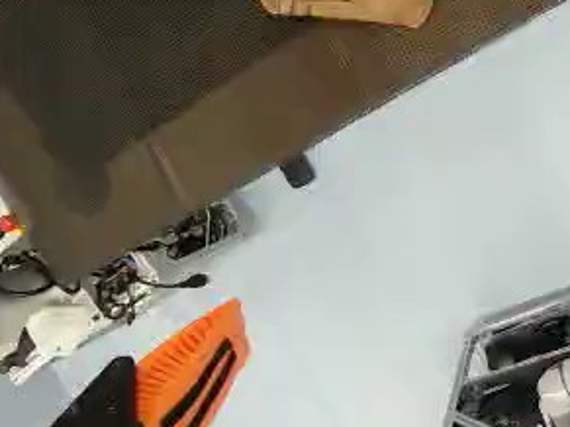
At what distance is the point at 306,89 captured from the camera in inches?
22.58

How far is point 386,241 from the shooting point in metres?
1.245

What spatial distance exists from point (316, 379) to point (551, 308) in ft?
2.400

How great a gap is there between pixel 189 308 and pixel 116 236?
868 mm

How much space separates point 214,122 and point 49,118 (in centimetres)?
24.4

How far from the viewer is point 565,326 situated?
93.4 centimetres

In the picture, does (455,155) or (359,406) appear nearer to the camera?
(455,155)

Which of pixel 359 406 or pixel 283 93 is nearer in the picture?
pixel 283 93

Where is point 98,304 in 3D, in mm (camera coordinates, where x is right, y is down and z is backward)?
(-351, 182, -1086)

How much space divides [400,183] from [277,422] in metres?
0.858

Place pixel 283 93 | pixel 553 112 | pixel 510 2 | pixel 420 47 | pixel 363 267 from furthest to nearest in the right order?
1. pixel 363 267
2. pixel 553 112
3. pixel 283 93
4. pixel 420 47
5. pixel 510 2

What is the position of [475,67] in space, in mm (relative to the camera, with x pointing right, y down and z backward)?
(444, -355, -1050)

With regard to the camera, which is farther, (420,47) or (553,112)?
(553,112)

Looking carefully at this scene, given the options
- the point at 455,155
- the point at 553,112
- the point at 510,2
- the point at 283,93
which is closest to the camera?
the point at 510,2

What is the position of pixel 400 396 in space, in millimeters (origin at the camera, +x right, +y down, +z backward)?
(325, 534, -1324)

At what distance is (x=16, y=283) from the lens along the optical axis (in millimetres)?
1062

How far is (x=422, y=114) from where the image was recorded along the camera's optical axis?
1.133 metres

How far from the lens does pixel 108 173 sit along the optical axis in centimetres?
72.8

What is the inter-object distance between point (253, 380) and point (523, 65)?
1.200 metres

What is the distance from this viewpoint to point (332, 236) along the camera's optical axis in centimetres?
131.2

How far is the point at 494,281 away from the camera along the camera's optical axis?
44.61 inches

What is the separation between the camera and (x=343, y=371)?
1386 millimetres

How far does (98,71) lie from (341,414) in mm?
1138
